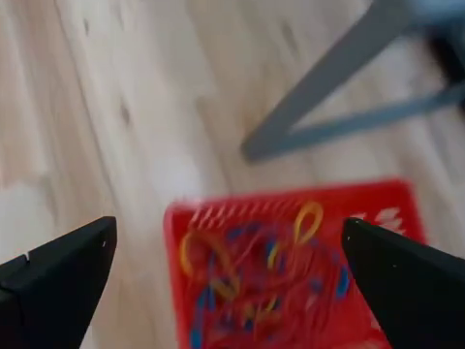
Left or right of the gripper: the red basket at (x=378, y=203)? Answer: Right.
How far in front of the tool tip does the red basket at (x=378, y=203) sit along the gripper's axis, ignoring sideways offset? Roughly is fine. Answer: Around 9 centimetres.
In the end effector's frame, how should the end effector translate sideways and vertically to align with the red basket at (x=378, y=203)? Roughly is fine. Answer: 10 centimetres right and 3 centimetres down.
